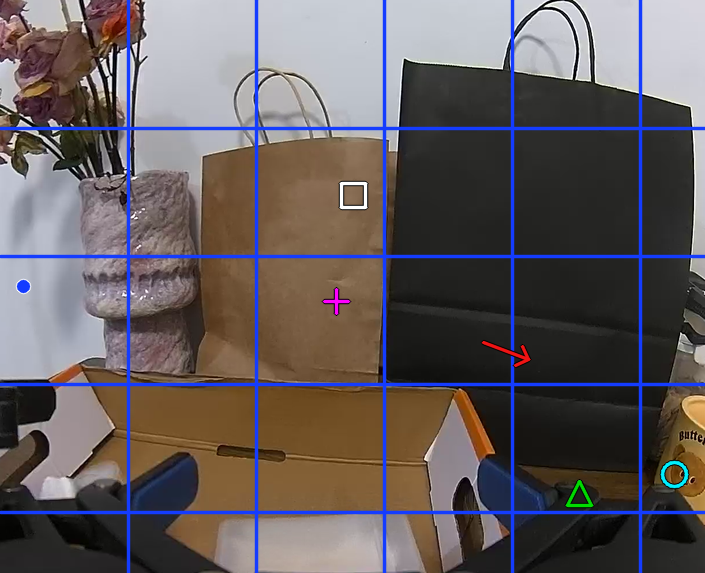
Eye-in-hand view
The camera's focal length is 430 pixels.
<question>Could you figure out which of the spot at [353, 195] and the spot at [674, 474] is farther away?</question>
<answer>spot at [353, 195]</answer>
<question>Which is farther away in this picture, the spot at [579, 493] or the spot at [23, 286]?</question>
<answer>spot at [23, 286]</answer>
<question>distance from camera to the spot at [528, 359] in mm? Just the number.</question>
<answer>317</answer>
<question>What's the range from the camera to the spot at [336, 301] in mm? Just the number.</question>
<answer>387</answer>
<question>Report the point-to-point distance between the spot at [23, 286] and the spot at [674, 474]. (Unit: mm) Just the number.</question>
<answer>918</answer>
